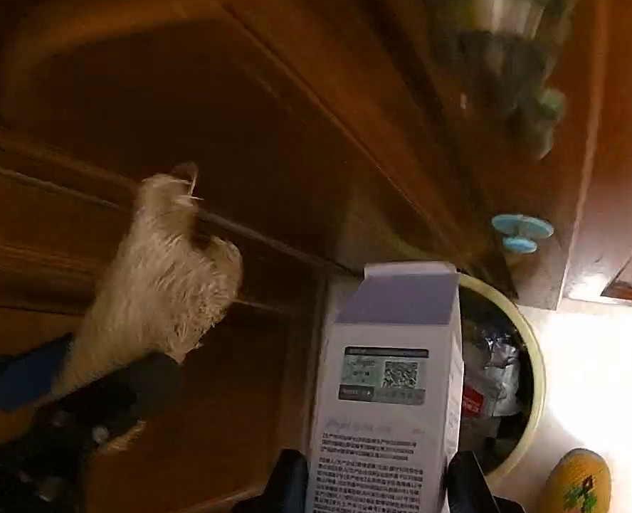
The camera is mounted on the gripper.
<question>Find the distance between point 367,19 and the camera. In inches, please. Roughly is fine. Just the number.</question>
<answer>5</answer>
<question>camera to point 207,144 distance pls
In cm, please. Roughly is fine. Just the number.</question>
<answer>24</answer>
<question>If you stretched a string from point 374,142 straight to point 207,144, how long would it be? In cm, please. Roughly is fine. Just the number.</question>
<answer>9</answer>
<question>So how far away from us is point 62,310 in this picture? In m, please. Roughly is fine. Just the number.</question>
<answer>0.31</answer>
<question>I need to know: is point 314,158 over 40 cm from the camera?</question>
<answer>no</answer>
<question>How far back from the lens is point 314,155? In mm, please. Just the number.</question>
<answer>238</answer>
